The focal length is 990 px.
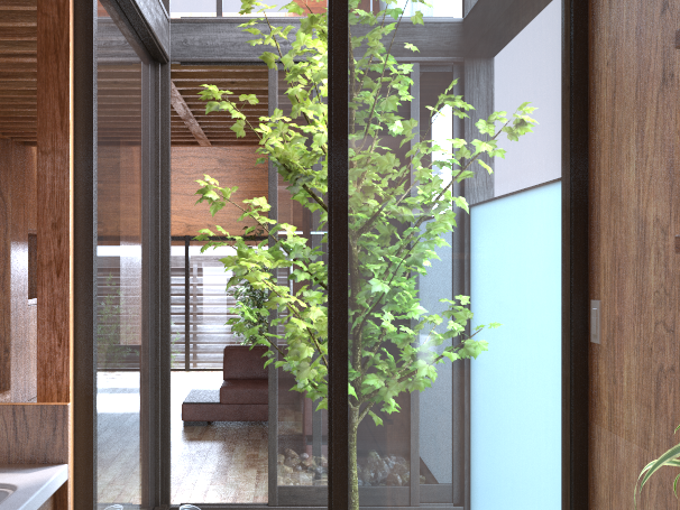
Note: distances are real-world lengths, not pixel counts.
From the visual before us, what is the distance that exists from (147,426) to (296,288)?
1025 millimetres

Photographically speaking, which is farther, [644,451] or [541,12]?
[541,12]

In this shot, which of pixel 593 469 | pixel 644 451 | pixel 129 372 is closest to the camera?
pixel 644 451

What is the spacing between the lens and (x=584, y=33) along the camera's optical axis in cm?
305

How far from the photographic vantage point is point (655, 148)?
8.22 feet

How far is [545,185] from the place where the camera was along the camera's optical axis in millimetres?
3055

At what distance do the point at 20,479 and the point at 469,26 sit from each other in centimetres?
187

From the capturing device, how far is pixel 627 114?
8.88 ft

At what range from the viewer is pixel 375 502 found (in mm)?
3017

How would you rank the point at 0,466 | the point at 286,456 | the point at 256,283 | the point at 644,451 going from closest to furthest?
the point at 0,466 < the point at 644,451 < the point at 256,283 < the point at 286,456

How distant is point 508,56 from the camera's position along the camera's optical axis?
10.0 ft

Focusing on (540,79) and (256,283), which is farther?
(256,283)

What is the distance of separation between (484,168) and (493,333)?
0.50 m

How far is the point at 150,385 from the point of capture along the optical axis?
484 centimetres

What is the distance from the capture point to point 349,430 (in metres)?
3.02

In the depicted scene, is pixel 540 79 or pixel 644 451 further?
pixel 540 79

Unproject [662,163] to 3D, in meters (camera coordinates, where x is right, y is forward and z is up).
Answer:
(0.78, 2.46, 0.22)

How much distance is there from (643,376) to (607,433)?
1.12 feet

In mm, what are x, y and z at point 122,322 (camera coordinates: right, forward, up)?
(-880, 3985, -273)

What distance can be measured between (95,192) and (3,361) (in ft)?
18.8

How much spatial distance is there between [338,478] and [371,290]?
1.88ft

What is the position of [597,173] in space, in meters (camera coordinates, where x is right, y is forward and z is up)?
(0.75, 2.96, 0.24)

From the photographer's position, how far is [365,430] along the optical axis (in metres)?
3.02
